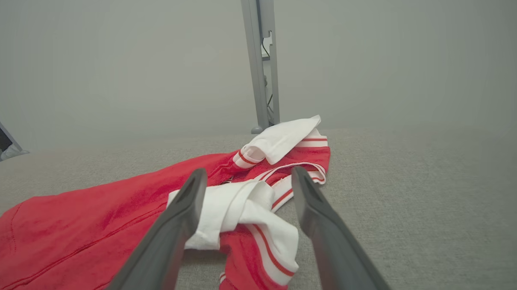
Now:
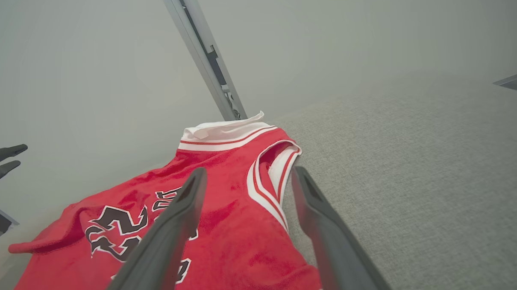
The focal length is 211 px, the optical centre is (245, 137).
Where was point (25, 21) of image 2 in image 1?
out of view
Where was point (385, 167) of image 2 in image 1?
[454, 239]
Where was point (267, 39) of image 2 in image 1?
[329, 43]
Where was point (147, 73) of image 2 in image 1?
[194, 41]
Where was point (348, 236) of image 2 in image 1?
on the gripper
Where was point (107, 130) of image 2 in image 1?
[136, 85]
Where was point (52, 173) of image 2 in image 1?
[70, 111]
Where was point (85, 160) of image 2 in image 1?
[106, 108]
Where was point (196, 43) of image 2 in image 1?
[254, 25]
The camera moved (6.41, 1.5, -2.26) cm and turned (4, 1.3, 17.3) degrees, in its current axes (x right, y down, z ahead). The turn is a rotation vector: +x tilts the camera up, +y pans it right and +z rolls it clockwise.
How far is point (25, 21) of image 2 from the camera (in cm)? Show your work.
In image 1: out of view, so can't triangulate
Depth by eye ≈ 48.1 cm
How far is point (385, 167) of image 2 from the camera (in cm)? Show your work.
In image 1: (454, 239)
Lens distortion: too large to triangulate
Depth by eye ≈ 19.2 cm
